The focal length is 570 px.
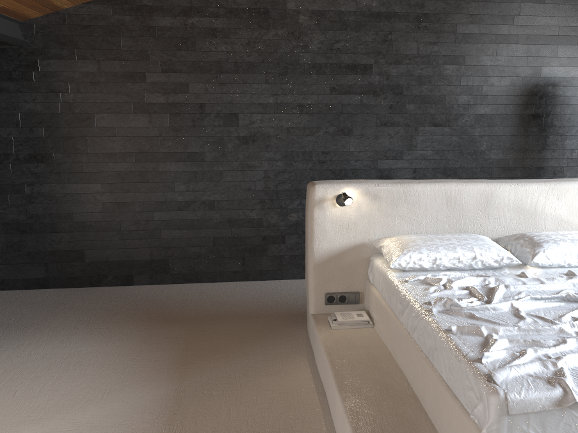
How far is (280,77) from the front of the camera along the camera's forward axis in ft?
16.5

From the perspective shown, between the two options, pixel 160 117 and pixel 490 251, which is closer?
pixel 490 251

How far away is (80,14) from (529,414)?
176 inches

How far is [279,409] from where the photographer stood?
310cm

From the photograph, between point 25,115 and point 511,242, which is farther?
point 25,115

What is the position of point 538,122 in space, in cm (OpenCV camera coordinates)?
(239, -90, 539)

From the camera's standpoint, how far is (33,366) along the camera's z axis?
3.63 meters

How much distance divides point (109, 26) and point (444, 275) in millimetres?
3432

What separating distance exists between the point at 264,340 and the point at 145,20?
112 inches

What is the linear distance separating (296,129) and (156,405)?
2815 mm

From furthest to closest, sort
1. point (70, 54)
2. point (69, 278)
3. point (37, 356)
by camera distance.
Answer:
point (69, 278) → point (70, 54) → point (37, 356)

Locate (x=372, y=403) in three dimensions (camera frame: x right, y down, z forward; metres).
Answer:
(0.41, 0.91, 2.75)

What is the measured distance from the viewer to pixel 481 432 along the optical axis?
6.91 feet

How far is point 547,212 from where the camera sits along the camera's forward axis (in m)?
3.96

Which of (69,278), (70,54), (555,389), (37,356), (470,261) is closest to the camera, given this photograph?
(555,389)

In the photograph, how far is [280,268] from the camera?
5372mm

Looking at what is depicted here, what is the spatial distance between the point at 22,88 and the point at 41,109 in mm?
221

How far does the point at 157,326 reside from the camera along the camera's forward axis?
14.0 feet

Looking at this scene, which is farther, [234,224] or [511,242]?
[234,224]

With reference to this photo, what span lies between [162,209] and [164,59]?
131 centimetres

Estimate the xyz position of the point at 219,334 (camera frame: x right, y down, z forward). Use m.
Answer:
(-0.50, 0.85, 4.12)

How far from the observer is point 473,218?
3924 millimetres

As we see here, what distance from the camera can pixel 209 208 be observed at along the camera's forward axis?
5188mm
